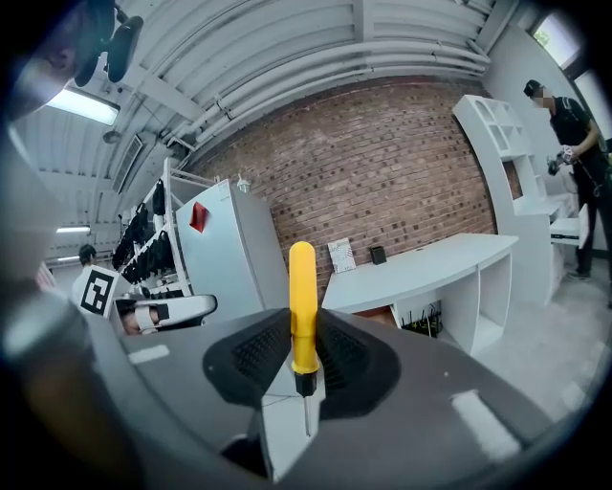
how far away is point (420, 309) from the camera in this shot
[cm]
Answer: I'd estimate 99.2 centimetres.
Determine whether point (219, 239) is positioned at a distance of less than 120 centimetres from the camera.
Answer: Yes.
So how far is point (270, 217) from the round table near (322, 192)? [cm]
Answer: I don't see the round table anywhere in the frame.
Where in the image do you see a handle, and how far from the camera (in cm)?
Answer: (302, 307), 10.7 centimetres
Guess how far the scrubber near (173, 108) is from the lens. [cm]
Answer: There isn't a scrubber in this view.
